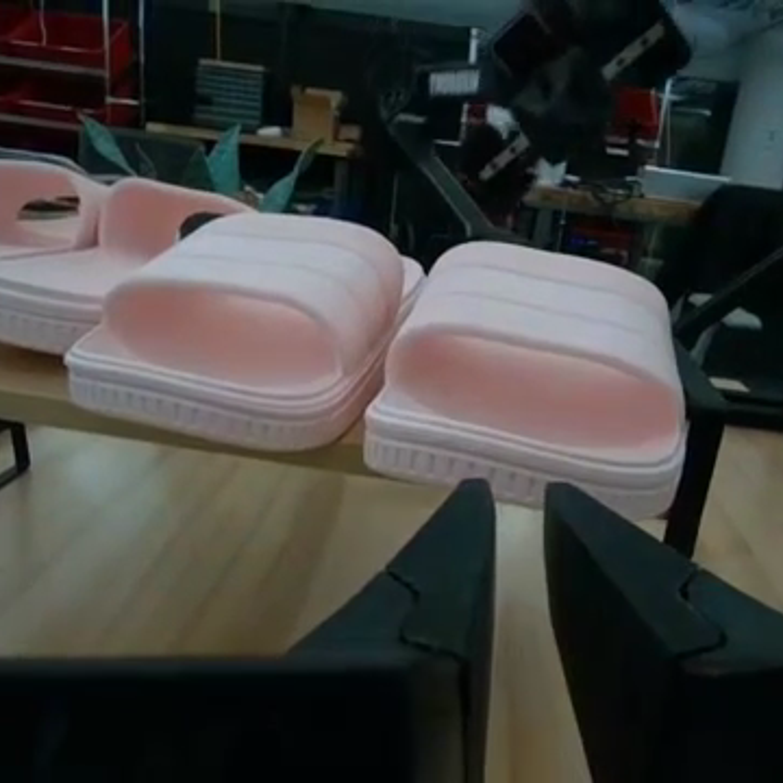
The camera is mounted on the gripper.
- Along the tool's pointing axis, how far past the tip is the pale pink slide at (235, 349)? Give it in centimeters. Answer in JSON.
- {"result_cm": 12.6}
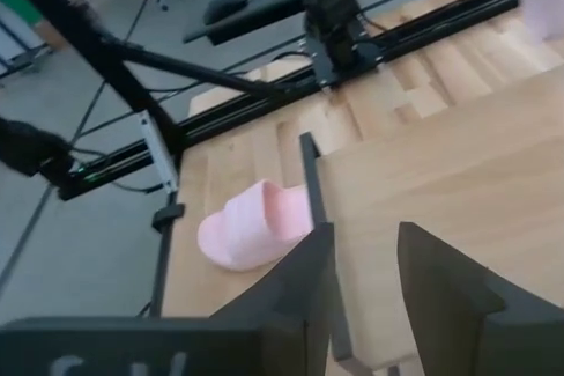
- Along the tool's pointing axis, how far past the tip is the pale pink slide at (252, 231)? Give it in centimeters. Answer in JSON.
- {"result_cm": 31.7}
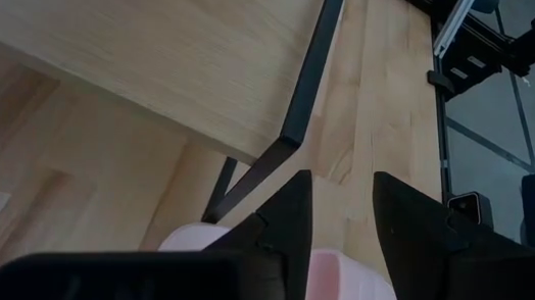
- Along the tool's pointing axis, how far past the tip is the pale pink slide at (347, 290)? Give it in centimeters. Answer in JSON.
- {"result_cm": 10.7}
